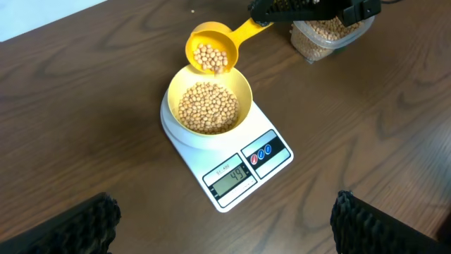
Input: How much farther forward along the tool axis is the yellow scoop at x=212, y=32 than the fingertips?
Output: 214 mm
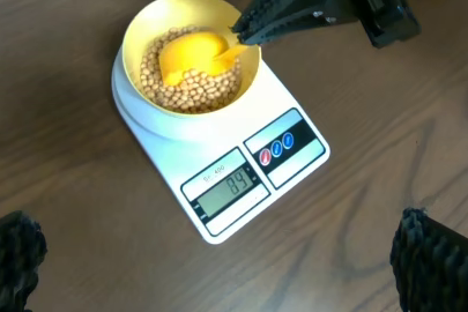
Input: How much farther forward along the tool axis is the yellow scoop than the fingertips?
Output: 213 mm
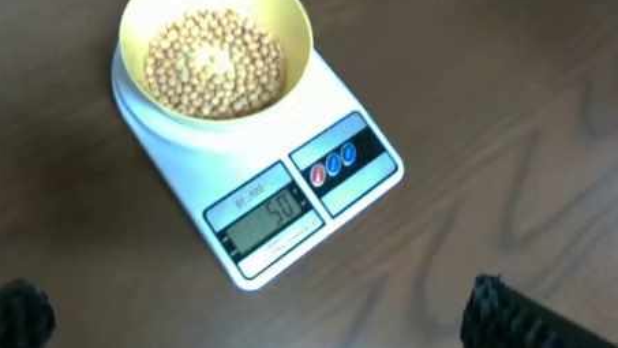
Input: How much farther forward along the tool axis is the white scale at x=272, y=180 than the fingertips?
Output: 198 mm
